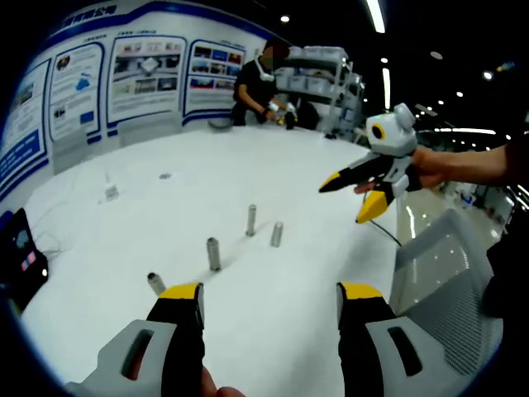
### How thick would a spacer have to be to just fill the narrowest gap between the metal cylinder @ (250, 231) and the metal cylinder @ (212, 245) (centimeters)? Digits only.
8.1

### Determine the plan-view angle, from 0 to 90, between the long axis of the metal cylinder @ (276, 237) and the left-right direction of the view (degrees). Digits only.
82

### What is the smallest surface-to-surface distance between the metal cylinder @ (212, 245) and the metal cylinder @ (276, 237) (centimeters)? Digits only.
9.3

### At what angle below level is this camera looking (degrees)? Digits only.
31

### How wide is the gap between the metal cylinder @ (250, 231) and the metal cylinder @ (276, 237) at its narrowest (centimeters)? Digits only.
2.8

